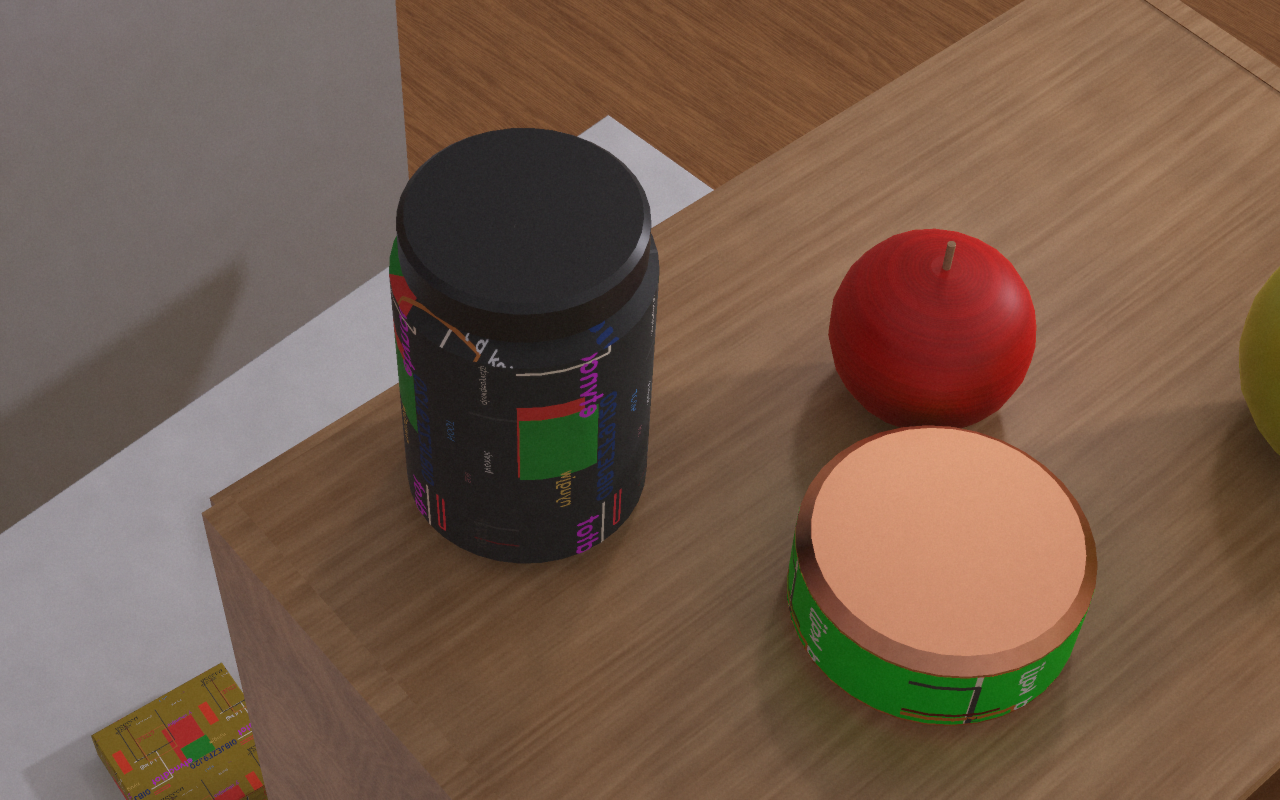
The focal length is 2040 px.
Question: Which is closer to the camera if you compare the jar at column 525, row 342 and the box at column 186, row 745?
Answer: the jar

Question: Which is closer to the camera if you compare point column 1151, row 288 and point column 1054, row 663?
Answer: point column 1054, row 663

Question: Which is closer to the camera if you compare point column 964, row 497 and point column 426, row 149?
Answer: point column 964, row 497

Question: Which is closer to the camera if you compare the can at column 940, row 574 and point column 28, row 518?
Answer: the can at column 940, row 574

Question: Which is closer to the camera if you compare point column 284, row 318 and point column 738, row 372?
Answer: point column 738, row 372

